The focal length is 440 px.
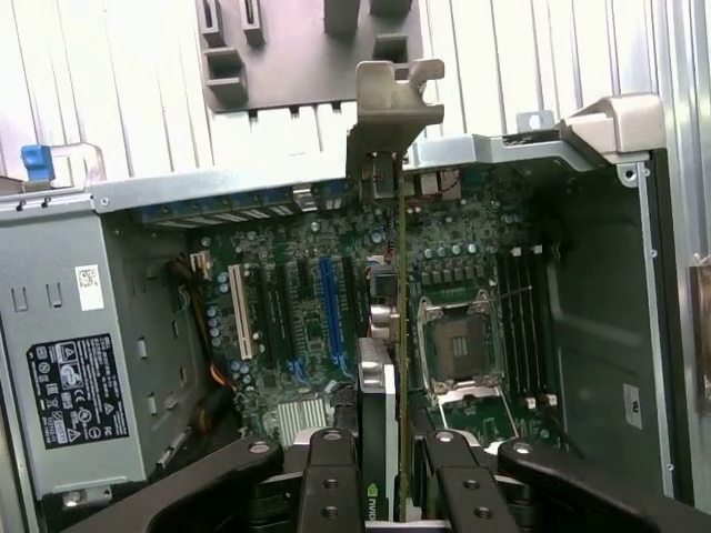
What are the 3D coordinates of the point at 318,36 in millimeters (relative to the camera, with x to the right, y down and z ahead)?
(-34, -222, 409)

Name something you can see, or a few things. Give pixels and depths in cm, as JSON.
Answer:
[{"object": "upright gpu", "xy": [379, 399], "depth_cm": 13.0}]

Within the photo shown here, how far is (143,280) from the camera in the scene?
0.300 m

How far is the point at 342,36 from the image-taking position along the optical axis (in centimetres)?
41.0

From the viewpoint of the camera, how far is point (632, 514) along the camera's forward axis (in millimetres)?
77

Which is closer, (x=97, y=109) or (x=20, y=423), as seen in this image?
(x=20, y=423)

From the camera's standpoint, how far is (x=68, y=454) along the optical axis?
259 millimetres

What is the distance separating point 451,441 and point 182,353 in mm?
299

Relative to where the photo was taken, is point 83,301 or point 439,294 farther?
point 439,294

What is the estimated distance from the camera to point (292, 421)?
40.5 centimetres

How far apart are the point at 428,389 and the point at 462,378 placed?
3.4cm

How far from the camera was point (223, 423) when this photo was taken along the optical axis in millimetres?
357

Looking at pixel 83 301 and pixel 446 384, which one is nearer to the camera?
pixel 83 301

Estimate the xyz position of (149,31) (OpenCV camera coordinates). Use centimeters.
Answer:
(-19.3, -22.7, 40.7)

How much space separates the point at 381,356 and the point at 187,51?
392mm

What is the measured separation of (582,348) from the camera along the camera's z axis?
1.228 ft

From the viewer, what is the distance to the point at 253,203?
292mm

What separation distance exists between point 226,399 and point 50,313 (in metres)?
0.150
